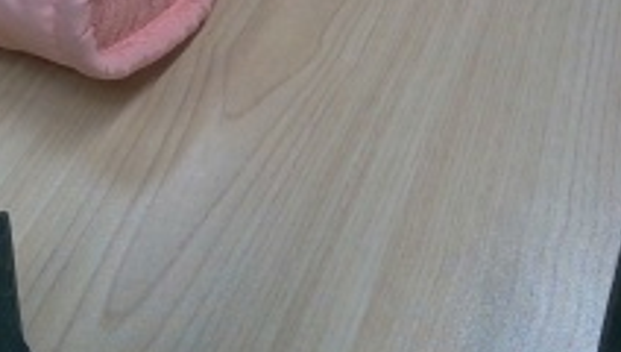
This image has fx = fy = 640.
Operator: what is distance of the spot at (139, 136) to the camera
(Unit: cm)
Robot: 15.4 cm
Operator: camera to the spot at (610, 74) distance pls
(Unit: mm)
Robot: 173 mm
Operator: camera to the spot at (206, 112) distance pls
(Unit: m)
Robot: 0.160 m
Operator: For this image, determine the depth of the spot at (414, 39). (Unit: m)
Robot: 0.179 m
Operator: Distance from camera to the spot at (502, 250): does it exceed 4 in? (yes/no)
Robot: yes
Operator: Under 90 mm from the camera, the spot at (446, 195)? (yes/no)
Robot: no
